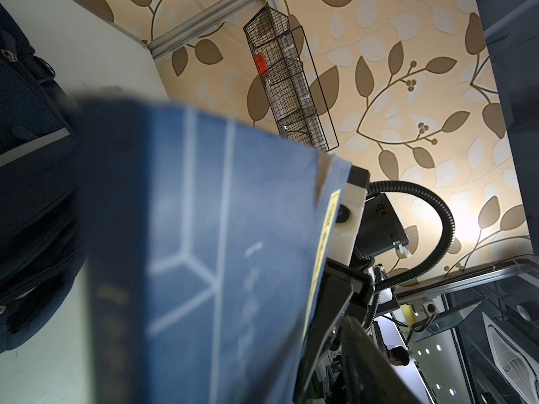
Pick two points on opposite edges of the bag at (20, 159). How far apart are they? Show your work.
Actual size ≈ 36.9 cm
Edges: (20, 30), (20, 344)
Size in the image = 344 - 30 = 314 px
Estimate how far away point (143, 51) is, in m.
0.662
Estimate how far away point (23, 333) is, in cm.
24.4
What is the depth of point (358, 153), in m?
0.722
